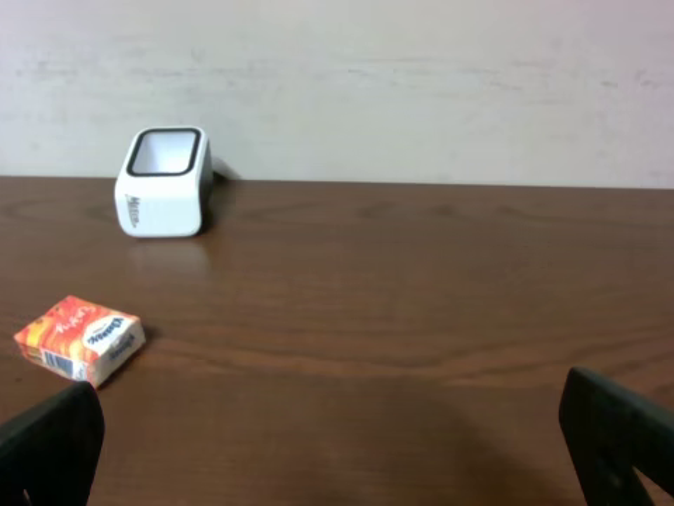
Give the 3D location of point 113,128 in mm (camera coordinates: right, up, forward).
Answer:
(-295, 164, 586)

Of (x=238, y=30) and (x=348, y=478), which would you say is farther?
(x=238, y=30)

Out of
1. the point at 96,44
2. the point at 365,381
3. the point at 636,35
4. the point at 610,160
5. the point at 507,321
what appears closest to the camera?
the point at 365,381

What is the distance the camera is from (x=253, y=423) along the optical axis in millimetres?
283

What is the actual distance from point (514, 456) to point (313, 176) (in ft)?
1.39

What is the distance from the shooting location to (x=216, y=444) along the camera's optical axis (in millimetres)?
270

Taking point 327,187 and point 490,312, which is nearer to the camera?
point 490,312

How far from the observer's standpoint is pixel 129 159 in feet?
1.55

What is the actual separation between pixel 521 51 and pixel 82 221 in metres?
0.53

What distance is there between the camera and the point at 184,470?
25.6 cm

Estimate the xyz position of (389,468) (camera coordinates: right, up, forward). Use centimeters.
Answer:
(3.0, -12.2, 25.9)

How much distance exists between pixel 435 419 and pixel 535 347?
0.350 ft

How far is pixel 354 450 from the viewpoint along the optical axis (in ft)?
0.88

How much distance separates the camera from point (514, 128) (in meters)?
0.56

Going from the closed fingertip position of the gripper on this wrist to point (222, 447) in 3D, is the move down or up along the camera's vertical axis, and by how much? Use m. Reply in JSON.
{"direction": "down", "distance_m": 0.082}

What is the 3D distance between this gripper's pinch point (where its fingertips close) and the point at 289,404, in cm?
21.4

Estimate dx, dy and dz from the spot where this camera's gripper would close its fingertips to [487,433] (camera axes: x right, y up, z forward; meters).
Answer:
(0.095, -0.075, 0.184)

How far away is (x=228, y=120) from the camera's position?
1.874ft

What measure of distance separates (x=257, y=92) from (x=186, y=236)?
0.20 meters

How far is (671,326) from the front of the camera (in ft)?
1.19

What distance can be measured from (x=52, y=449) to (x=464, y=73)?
1.787ft

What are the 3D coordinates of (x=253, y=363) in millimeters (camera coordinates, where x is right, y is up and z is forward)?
(-61, -80, 328)

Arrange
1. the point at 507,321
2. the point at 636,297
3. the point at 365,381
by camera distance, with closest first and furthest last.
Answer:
the point at 365,381
the point at 507,321
the point at 636,297

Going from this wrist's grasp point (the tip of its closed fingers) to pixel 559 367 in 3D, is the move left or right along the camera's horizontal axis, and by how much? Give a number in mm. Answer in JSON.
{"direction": "right", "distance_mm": 160}

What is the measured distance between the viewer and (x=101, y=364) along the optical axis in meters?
0.30

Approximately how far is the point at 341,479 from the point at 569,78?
1.621 feet

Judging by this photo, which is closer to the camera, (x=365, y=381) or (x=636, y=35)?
(x=365, y=381)
